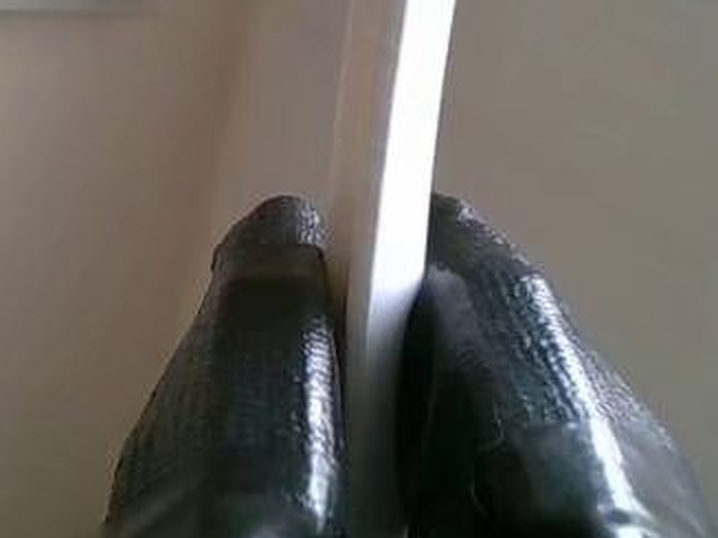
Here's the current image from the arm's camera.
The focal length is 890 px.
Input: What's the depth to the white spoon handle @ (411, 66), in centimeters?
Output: Approx. 7.1 centimeters
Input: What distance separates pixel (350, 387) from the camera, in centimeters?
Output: Approx. 7.4 centimeters
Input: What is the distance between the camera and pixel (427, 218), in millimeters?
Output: Approx. 74 millimeters
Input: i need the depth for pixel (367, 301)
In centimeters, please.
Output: Approx. 7.2 centimeters
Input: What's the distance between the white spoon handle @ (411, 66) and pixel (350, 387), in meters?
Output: Approx. 0.026 meters
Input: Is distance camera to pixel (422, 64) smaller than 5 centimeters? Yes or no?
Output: No
